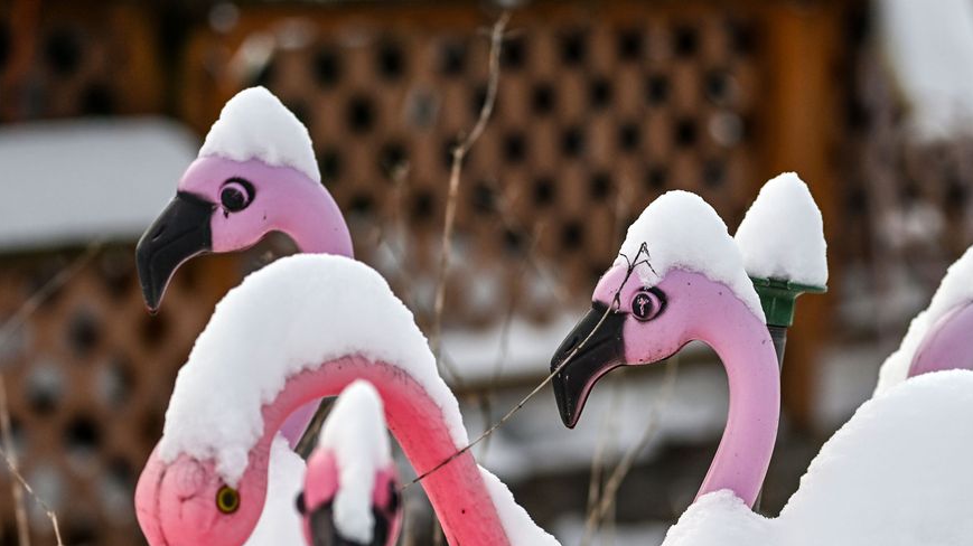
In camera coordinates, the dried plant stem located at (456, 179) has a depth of 1.61 m.
